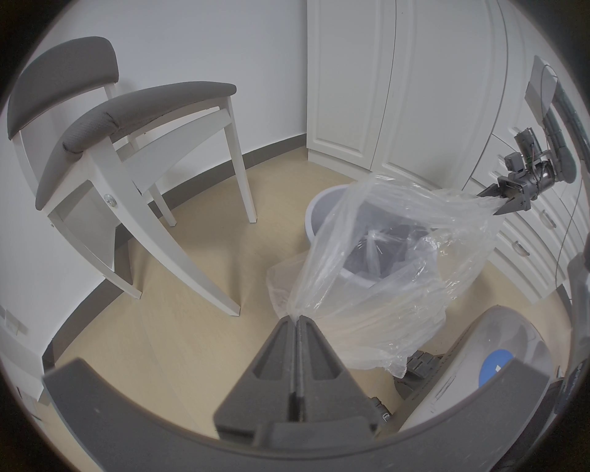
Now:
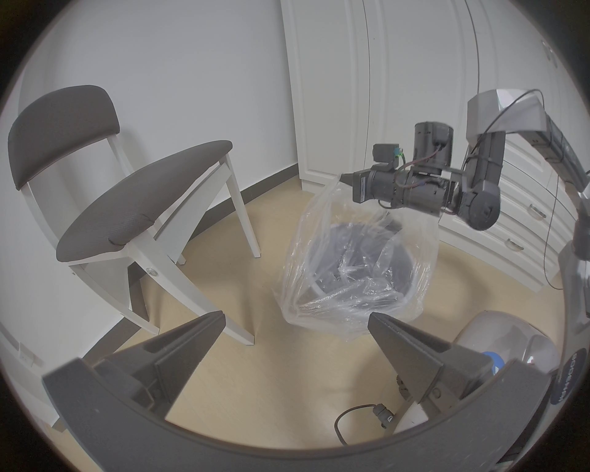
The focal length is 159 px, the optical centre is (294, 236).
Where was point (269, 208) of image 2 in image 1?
[270, 175]
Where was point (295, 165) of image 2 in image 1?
[303, 135]
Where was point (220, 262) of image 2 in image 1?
[212, 226]
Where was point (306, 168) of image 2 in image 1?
[314, 137]
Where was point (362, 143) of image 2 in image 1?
[379, 113]
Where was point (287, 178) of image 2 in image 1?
[294, 148]
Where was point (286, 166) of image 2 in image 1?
[294, 134]
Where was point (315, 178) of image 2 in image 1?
[323, 149]
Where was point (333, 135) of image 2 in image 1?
[349, 103]
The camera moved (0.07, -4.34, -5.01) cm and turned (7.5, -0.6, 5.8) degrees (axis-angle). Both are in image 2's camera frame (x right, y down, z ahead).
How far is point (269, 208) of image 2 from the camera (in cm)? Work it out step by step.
In image 1: (270, 175)
Lens distortion: small
Corrected for the turn = (270, 175) rotated by (-7.5, 0.6, -5.8) degrees = (268, 200)
Parallax in y = 200 − 208 = -8 px, too small to triangulate
Depth ≈ 90.7 cm
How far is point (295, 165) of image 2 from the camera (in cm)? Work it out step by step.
In image 1: (303, 135)
Lens distortion: too large to triangulate
Depth ≈ 117.6 cm
